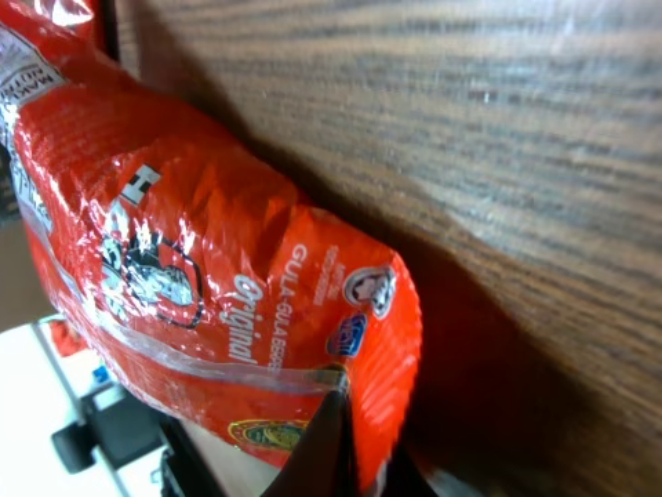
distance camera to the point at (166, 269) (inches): 3.2
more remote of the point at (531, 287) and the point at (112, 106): point at (112, 106)
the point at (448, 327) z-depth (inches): 2.6
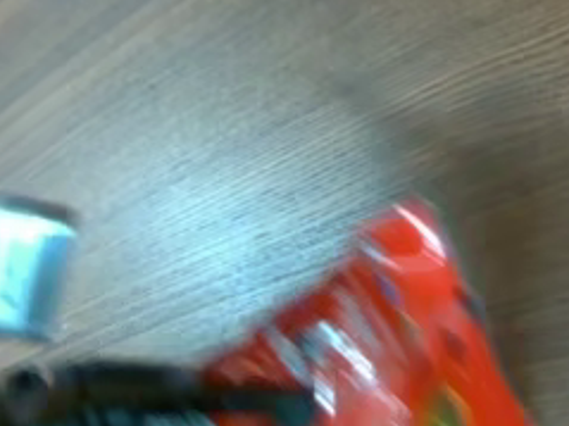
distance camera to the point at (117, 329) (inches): 17.8
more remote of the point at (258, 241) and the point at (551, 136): point at (258, 241)
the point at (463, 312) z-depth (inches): 10.9
